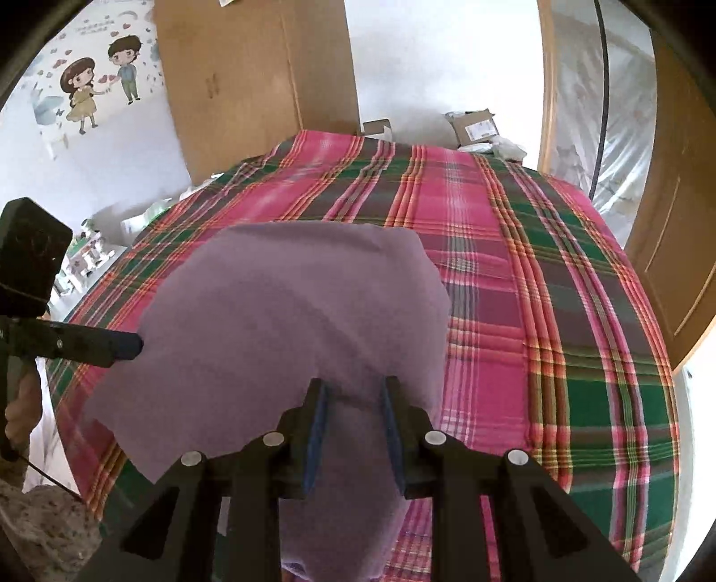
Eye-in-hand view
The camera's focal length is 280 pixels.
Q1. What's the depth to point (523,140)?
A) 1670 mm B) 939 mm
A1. B

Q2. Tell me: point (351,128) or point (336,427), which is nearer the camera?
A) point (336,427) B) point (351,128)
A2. A

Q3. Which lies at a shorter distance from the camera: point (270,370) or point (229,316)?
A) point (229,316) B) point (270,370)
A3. B

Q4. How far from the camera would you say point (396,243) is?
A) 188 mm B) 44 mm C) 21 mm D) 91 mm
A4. A

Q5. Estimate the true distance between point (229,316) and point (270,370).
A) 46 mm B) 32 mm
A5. A

